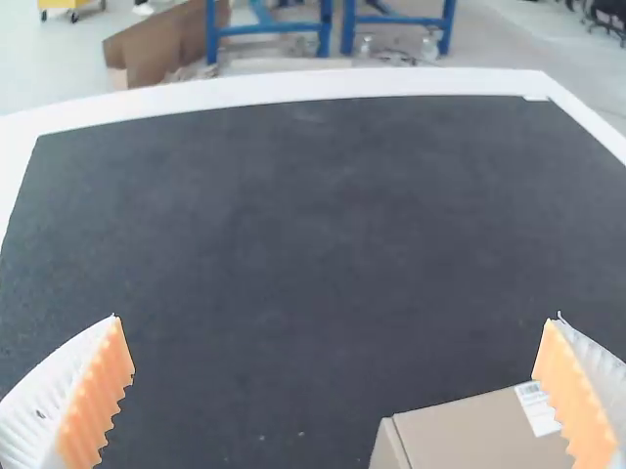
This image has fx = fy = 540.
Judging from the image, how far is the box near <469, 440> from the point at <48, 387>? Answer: Roughly 28.3 cm in a straight line.
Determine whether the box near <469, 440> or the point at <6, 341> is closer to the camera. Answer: It's the box near <469, 440>.
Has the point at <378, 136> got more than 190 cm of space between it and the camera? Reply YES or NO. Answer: NO.
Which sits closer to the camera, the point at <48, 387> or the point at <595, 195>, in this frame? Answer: The point at <48, 387>, it seems.
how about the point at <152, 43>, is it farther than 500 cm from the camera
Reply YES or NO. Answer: NO.
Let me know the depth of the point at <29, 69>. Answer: The point at <29, 69> sits about 270.0 cm away.
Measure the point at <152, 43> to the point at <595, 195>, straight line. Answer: About 221.2 cm.
